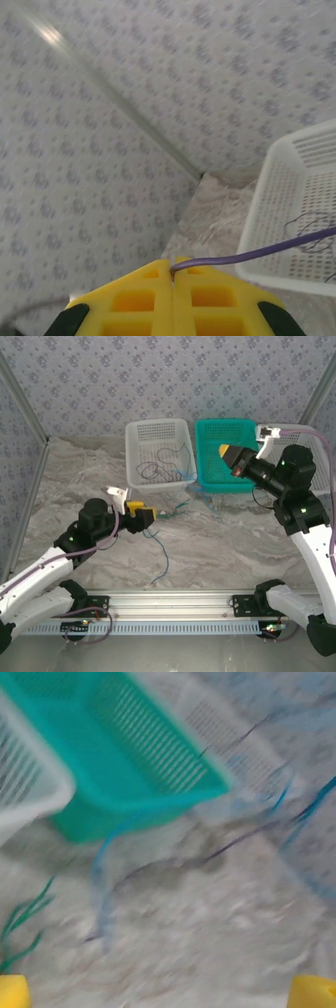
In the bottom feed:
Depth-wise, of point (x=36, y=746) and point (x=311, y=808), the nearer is point (x=36, y=746).
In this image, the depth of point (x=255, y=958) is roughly 19.1 inches.
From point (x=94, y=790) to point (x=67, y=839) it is 4.1 inches.
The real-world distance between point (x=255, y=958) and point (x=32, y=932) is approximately 11.3 inches.
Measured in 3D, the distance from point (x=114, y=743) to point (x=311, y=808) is 15.4 inches.
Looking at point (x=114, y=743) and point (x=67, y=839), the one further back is point (x=114, y=743).
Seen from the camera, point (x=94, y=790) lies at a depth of 14.1 inches.
